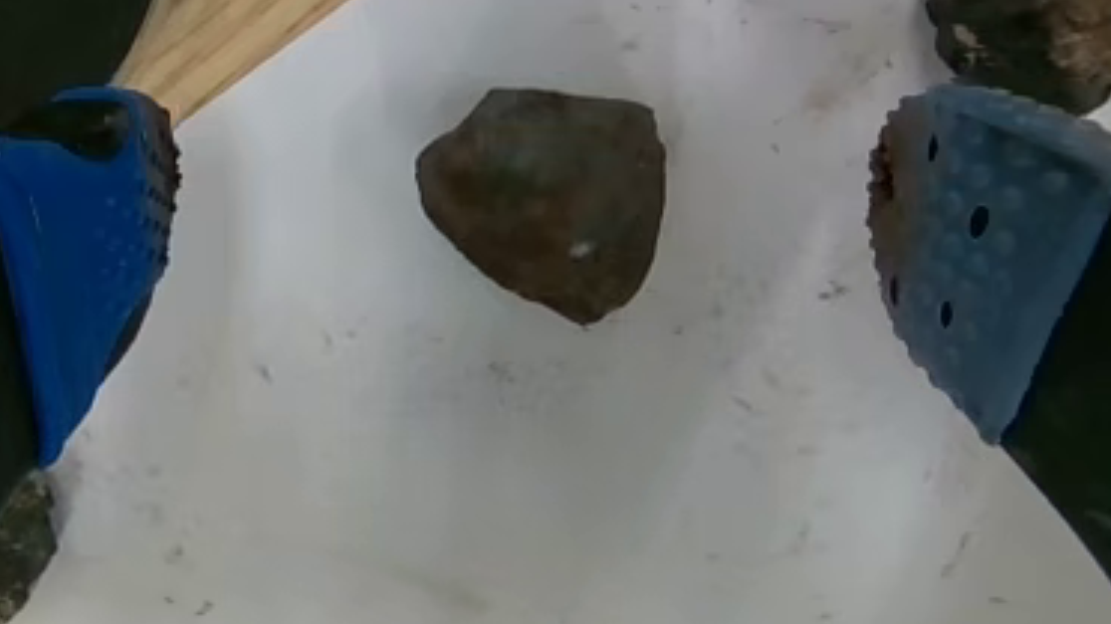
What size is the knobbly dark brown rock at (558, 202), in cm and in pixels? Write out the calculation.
True span ≈ 2.5 cm
Edge pixels: (418, 175), (659, 223)
Span in the image = √((659 - 418)² + (223 - 175)²) = 246 px
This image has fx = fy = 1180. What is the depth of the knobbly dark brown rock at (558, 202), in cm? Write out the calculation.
Distance from the camera = focal length × true span / span in the image = 1180 × 2.5 / 246 = 12.0 cm
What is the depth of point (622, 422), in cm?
14.0
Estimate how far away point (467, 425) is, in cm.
14.3
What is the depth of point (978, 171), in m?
0.100
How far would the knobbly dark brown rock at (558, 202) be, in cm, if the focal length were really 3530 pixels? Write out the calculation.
Distance from the camera = focal length × true span / span in the image = 3530 × 2.5 / 246 = 35.9 cm
